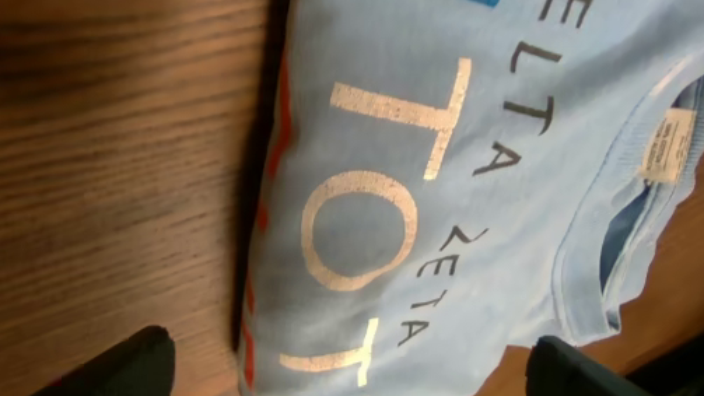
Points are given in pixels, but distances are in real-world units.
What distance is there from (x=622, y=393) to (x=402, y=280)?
0.091 meters

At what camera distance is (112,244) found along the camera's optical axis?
0.143 meters

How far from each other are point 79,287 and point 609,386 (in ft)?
0.487

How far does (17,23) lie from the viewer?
10.7 cm

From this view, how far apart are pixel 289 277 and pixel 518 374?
22.1 cm

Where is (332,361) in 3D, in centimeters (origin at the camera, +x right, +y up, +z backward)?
(-0.7, -5.9, -16.5)

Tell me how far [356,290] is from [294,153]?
53 millimetres

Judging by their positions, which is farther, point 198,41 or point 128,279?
point 128,279

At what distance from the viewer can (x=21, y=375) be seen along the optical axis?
15.3cm

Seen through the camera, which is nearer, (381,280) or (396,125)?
(396,125)

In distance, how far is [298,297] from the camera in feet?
0.480

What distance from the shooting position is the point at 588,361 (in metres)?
0.078

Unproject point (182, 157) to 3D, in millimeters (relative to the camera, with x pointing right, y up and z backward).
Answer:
(-52, 12, -139)

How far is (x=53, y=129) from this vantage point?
0.121 metres

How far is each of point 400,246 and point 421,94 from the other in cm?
5.0

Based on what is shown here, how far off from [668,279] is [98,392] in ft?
1.181

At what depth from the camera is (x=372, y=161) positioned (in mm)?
127

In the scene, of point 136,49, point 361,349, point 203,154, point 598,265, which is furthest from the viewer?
point 598,265

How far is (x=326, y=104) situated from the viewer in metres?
0.117

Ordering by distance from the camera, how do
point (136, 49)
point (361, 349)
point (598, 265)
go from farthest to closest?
point (598, 265) > point (361, 349) > point (136, 49)

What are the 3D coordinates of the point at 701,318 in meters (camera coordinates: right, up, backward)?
(0.294, -0.101, -0.378)

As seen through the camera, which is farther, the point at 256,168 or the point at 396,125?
the point at 256,168

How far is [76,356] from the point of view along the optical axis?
0.158m
